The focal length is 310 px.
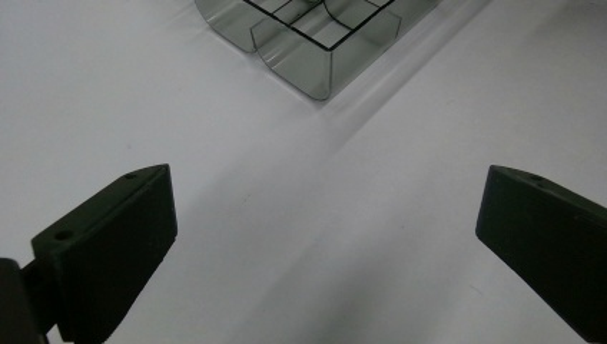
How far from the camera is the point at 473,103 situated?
0.579 feet

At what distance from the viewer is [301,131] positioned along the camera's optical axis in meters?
0.177

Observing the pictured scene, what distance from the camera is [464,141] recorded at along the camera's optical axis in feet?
0.545

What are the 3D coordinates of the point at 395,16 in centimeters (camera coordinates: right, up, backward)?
(5.0, 8.5, -16.8)

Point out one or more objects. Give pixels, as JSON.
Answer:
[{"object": "clear smoke-grey plastic compartment box", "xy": [315, 49]}]

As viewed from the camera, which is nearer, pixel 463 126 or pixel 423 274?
pixel 423 274

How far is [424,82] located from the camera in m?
0.186

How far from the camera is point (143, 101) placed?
7.67 inches

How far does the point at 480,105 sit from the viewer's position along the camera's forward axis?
0.176 meters

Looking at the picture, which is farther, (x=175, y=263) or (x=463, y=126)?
(x=463, y=126)

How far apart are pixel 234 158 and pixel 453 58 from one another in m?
0.148

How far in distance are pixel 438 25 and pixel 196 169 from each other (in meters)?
0.181

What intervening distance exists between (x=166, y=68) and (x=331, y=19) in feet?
0.381

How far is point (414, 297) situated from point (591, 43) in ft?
0.633

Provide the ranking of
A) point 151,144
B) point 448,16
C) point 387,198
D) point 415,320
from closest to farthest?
1. point 415,320
2. point 387,198
3. point 151,144
4. point 448,16

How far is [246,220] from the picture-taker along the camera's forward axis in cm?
15.5

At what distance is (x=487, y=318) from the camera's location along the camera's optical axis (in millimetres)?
128

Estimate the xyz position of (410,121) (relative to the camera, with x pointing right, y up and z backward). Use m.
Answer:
(0.060, 0.029, -0.174)
